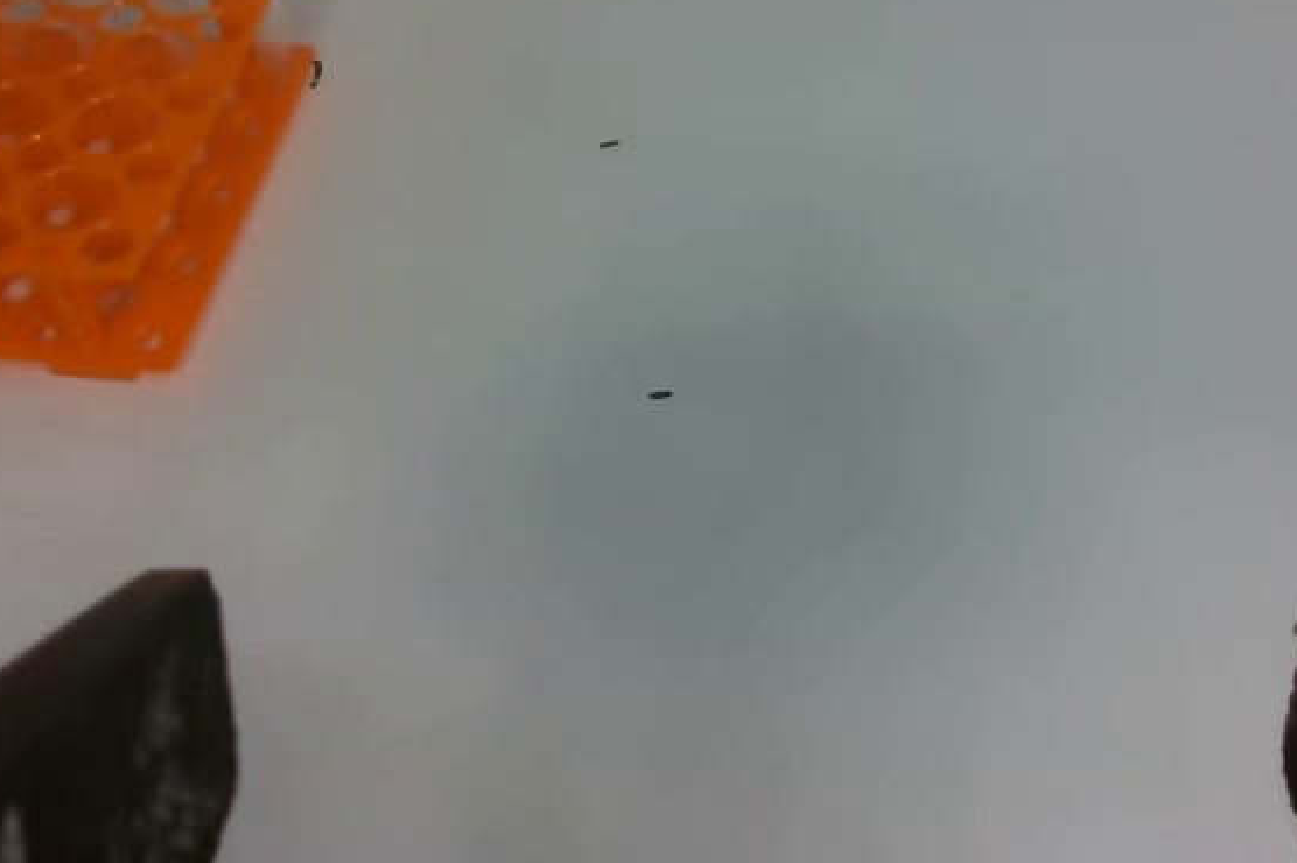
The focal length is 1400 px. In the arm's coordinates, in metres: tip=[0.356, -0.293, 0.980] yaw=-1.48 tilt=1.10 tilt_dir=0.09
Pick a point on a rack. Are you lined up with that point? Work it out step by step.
Rack: pixel (82, 141)
Going straight down, the gripper lands: below the picture
Gap right in the picture ≈ -0.211 m
Gap up in the picture ≈ 0.297 m
Picture right, in the arm's axes = (cos(yaw), sin(yaw)) = (cos(-1.48), sin(-1.48)) = (0.091, -0.996)
Picture up, in the arm's axes = (-sin(yaw), cos(yaw)) = (0.996, 0.091)
Move = gap right * picture right + gap up * picture up = -0.211 * (0.091, -0.996) + 0.297 * (0.996, 0.091) = (0.277, 0.237) m
Goal = tip + move = (0.356, -0.293) + (0.277, 0.237) = (0.633, -0.056) m
Length of the move = sqrt(0.277^2 + 0.237^2) = 0.365 m
Lined up (within 0.02 m)? 0.365 >= 0.02, so no
